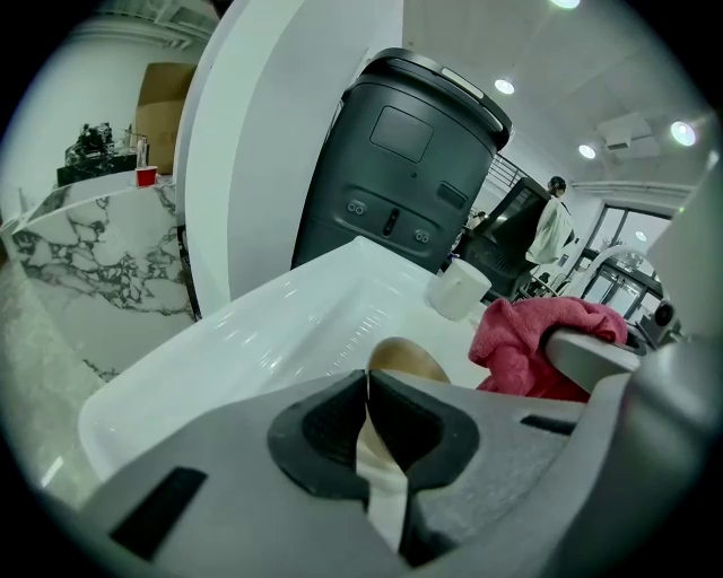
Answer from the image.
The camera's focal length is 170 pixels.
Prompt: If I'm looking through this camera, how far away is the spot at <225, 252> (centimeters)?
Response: 29.3

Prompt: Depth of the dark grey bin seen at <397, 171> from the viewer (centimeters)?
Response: 43.2

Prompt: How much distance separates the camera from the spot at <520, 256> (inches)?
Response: 28.2

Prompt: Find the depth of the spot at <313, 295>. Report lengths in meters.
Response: 0.205

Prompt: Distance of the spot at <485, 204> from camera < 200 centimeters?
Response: No.

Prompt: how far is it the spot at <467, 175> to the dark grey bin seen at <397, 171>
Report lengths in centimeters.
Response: 23.5

